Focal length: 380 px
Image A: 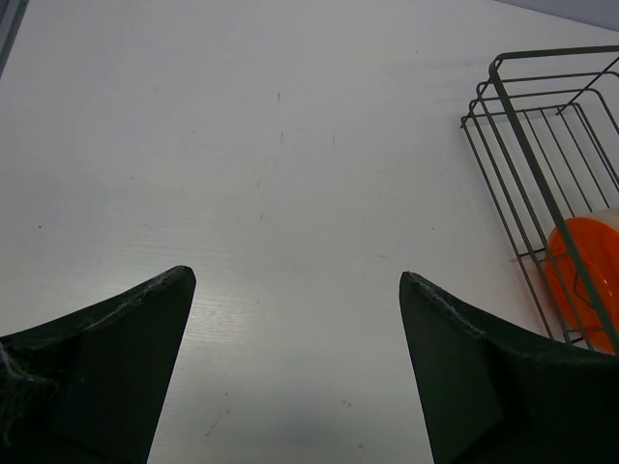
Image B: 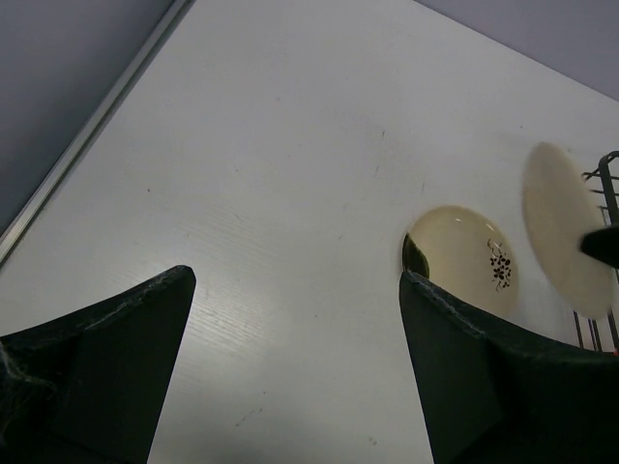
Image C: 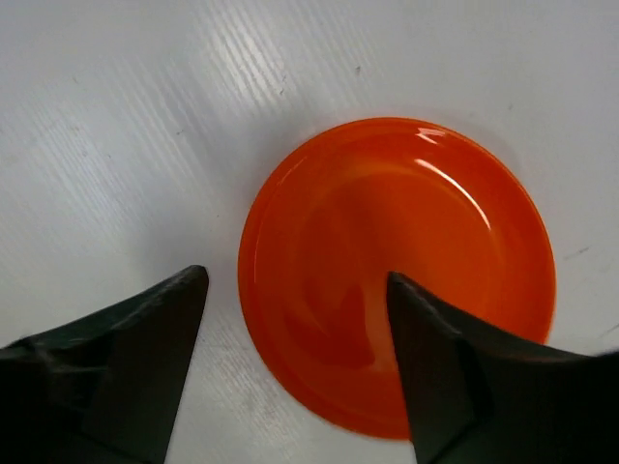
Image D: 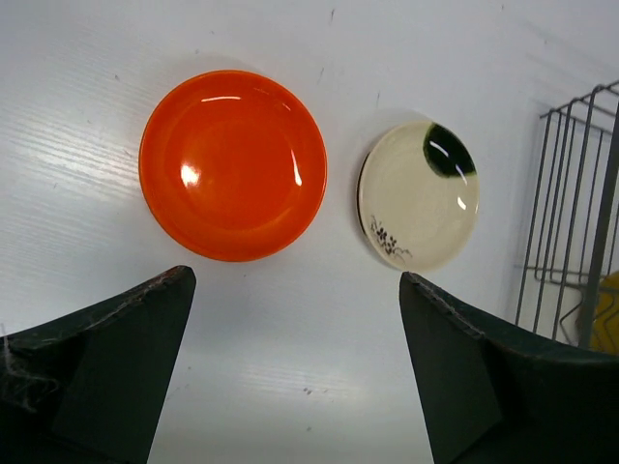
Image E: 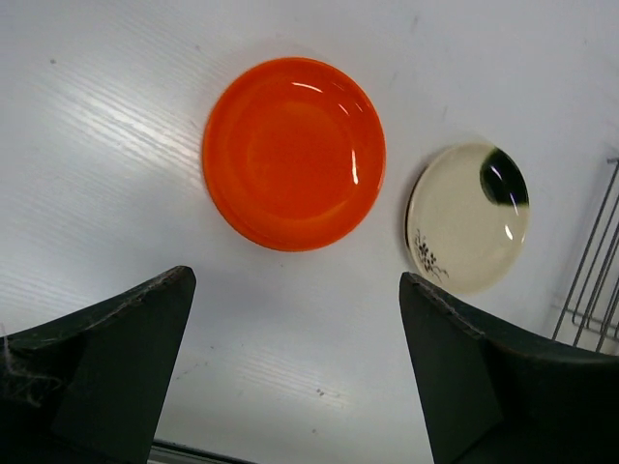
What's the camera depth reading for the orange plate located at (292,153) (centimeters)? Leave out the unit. 31.3
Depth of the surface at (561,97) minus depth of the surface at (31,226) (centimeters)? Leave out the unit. 15.7
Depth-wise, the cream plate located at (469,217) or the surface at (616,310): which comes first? cream plate located at (469,217)
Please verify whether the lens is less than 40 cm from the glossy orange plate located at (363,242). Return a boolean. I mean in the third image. true
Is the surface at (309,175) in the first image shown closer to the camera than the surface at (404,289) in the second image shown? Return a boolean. false
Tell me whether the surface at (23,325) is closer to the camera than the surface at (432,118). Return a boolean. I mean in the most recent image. true
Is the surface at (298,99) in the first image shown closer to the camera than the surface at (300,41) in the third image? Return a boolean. false
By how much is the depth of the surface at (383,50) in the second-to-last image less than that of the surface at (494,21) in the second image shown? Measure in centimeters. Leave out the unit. 21.8
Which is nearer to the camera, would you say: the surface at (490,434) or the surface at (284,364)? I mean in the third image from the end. surface at (490,434)
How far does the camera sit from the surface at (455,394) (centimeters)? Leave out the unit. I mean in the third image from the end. 7.8
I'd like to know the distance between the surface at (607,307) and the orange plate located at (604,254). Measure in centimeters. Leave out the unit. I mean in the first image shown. 5.3
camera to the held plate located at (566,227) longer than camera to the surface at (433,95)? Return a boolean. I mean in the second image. false
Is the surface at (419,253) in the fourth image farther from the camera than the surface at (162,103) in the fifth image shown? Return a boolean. true
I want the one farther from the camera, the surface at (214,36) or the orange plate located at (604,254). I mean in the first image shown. surface at (214,36)
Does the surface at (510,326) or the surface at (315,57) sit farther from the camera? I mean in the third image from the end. surface at (510,326)
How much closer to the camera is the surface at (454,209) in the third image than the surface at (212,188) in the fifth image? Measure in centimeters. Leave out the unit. 8.9
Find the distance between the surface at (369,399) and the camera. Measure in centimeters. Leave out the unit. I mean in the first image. 37.9
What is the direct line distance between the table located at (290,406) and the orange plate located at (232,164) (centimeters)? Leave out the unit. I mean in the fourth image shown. 23.2
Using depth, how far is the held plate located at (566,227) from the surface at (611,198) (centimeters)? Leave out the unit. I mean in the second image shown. 20.9
